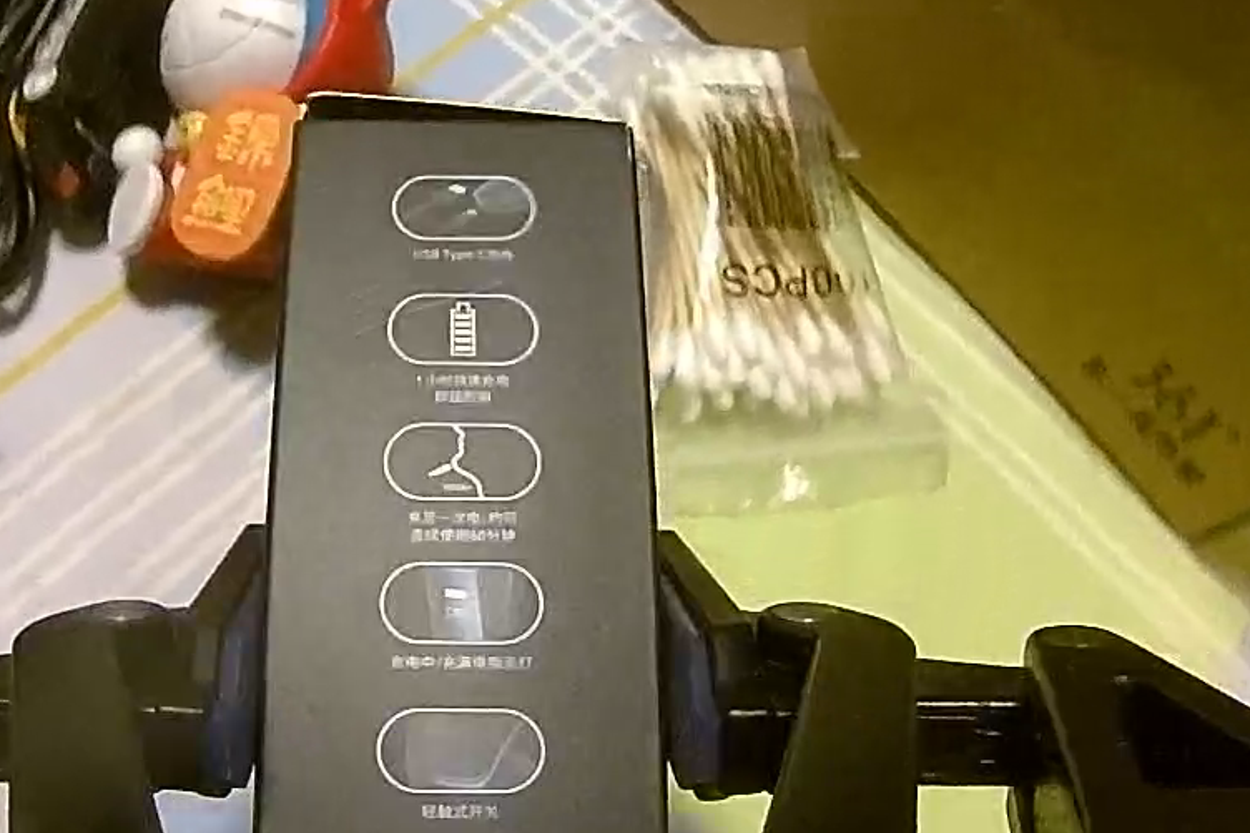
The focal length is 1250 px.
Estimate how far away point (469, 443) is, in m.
0.120
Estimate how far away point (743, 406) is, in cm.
22.7
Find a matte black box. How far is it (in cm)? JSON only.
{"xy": [457, 742], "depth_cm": 10.6}
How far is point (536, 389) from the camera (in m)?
0.123
